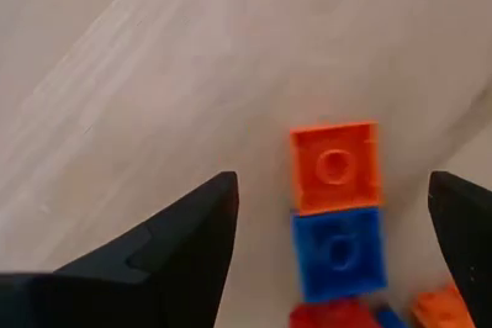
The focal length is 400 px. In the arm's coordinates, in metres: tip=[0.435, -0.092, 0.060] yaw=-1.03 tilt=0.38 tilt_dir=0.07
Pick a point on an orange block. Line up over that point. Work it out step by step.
Orange block: at (334, 149)
Going straight down, the gripper lands at: (297, 170)
Offset right in the picture: about 0.015 m
Offset up in the picture: about 0.009 m
Picture right, in the arm's axes = (cos(yaw), sin(yaw)) = (cos(-1.03), sin(-1.03)) = (0.515, -0.857)
Picture up, in the arm's axes = (-sin(yaw), cos(yaw)) = (0.857, 0.515)
Move = offset right * picture right + offset up * picture up = 0.015 * (0.515, -0.857) + 0.009 * (0.857, 0.515) = (0.015, -0.008) m
New position = tip + move = (0.435, -0.092) + (0.015, -0.008) = (0.450, -0.100) m
Distance to move = sqrt(0.015^2 + (-0.008)^2) = 0.017 m
Lined up before moving (within 0.02 m)? 0.017 < 0.02, so yes
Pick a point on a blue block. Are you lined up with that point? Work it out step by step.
Blue block: at (337, 236)
Going straight down, the gripper lands at: (297, 170)
Offset right in the picture: about 0.014 m
Offset up in the picture: about -0.025 m
Picture right, in the arm's axes = (cos(yaw), sin(yaw)) = (cos(-1.03), sin(-1.03)) = (0.515, -0.857)
Picture up, in the arm's axes = (-sin(yaw), cos(yaw)) = (0.857, 0.515)
Move = offset right * picture right + offset up * picture up = 0.014 * (0.515, -0.857) + (-0.025) * (0.857, 0.515) = (-0.014, -0.025) m
New position = tip + move = (0.435, -0.092) + (-0.014, -0.025) = (0.421, -0.117) m
Distance to move = sqrt((-0.014)^2 + (-0.025)^2) = 0.029 m
Lined up (within 0.02 m)? 0.029 >= 0.02, so no
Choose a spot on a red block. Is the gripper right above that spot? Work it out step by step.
Red block: at (337, 321)
Going straight down, the gripper lands at: (297, 170)
Offset right in the picture: about 0.015 m
Offset up in the picture: about -0.062 m
Picture right, in the arm's axes = (cos(yaw), sin(yaw)) = (cos(-1.03), sin(-1.03)) = (0.515, -0.857)
Picture up, in the arm's axes = (-sin(yaw), cos(yaw)) = (0.857, 0.515)
Move = offset right * picture right + offset up * picture up = 0.015 * (0.515, -0.857) + (-0.062) * (0.857, 0.515) = (-0.045, -0.045) m
New position = tip + move = (0.435, -0.092) + (-0.045, -0.045) = (0.390, -0.137) m
Distance to move = sqrt((-0.045)^2 + (-0.045)^2) = 0.064 m
Lined up (within 0.02 m)? 0.064 >= 0.02, so no
